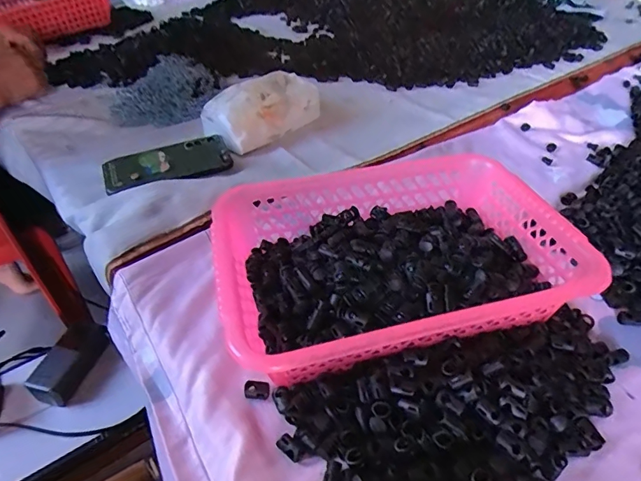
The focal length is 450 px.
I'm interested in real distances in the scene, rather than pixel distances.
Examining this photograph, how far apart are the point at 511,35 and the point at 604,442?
2.794 feet

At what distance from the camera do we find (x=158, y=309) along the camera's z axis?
1.412ft

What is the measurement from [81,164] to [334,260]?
431mm

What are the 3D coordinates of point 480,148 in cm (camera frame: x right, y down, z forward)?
(22.2, -12.8, 62.8)

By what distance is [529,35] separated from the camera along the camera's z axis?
95.2cm

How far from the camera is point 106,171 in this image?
584 mm

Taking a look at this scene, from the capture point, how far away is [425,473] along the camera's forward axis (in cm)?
29.9

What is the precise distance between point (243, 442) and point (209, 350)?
0.09 m

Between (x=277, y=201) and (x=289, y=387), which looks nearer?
(x=289, y=387)

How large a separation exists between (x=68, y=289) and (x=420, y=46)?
0.85 metres

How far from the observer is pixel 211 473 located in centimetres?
32.8

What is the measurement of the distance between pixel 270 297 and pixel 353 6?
927mm

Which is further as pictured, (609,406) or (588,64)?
(588,64)

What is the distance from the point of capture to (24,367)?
755 mm

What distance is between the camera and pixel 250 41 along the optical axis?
94.5 cm

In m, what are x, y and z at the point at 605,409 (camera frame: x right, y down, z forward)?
(0.215, 0.127, 0.342)

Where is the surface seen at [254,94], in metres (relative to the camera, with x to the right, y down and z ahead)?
(-0.092, -0.204, 0.634)

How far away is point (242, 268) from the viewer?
0.41 metres

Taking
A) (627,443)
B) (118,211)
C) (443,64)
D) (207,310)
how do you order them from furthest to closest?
(443,64) → (118,211) → (207,310) → (627,443)

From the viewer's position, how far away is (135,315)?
427 millimetres

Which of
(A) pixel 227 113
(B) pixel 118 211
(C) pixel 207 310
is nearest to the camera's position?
(C) pixel 207 310

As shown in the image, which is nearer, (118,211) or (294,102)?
(118,211)

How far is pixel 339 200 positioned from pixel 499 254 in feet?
0.55
